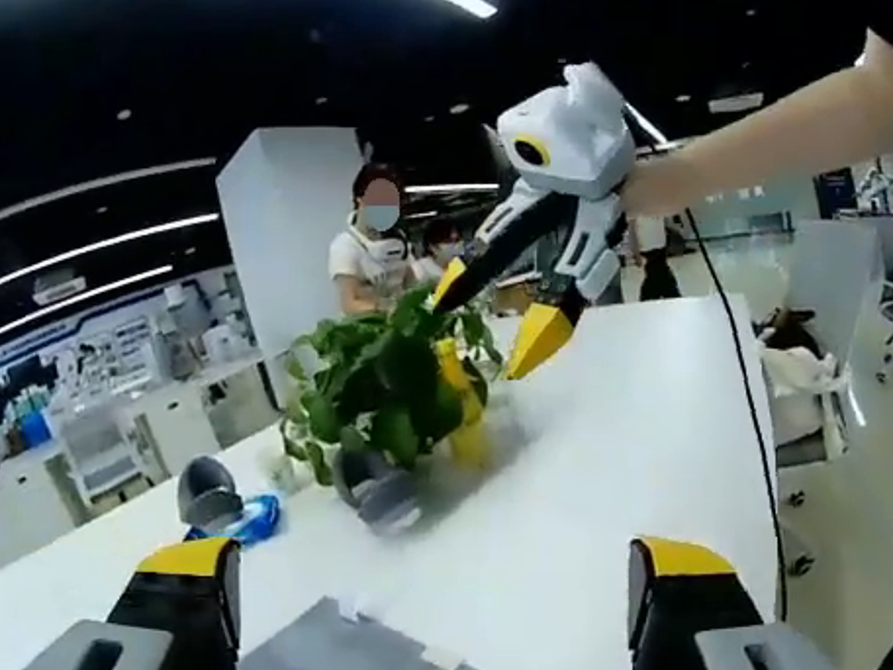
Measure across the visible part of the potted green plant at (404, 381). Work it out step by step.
Actual span ≈ 38.2 cm
Edges: (281, 424), (493, 351)
Span in pixels = √((493 - 281)² + (424 - 351)²) = 224 px
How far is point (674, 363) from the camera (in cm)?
81.3
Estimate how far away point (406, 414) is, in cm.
54.7
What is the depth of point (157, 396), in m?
2.317
